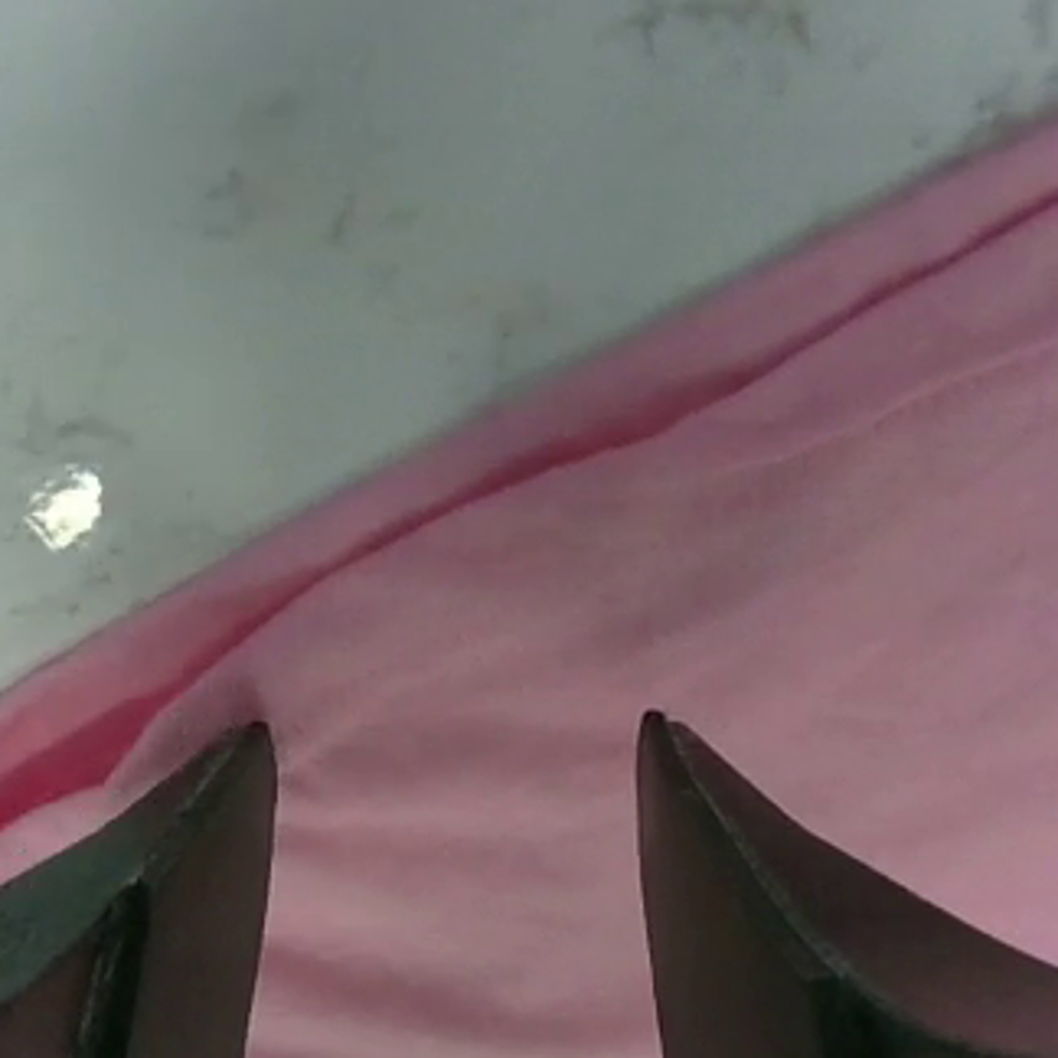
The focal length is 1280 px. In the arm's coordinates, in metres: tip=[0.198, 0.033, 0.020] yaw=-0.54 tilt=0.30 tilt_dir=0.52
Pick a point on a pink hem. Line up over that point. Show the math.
Pink hem: at (772, 595)
Going straight down, the gripper lands at: (433, 693)
Gap right in the picture ~ 0.042 m
Gap up in the picture ~ 0.011 m
Picture right, in the arm's axes = (cos(yaw), sin(yaw)) = (cos(-0.54), sin(-0.54)) = (0.858, -0.514)
Picture up, in the arm's axes = (-sin(yaw), cos(yaw)) = (0.514, 0.858)
Move = gap right * picture right + gap up * picture up = 0.042 * (0.858, -0.514) + 0.011 * (0.514, 0.858) = (0.042, -0.012) m
Target = tip + move = (0.198, 0.033) + (0.042, -0.012) = (0.240, 0.021) m
Length of the move = sqrt(0.042**2 + (-0.012)**2) = 0.044 m
Lined up already (within 0.02 m)? 0.044 >= 0.02, so no
